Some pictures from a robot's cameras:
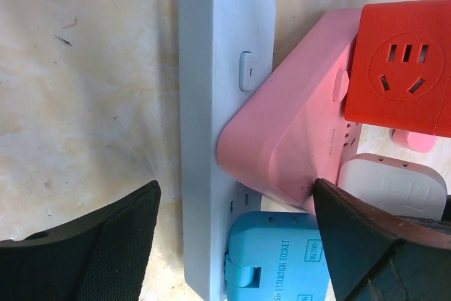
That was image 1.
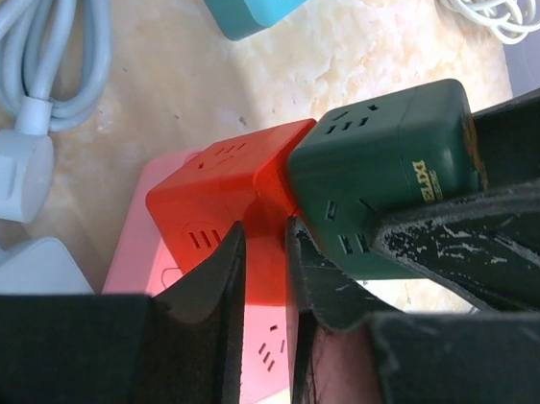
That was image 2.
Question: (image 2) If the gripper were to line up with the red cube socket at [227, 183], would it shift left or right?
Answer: left

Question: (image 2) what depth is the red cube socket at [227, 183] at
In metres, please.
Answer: about 0.147 m

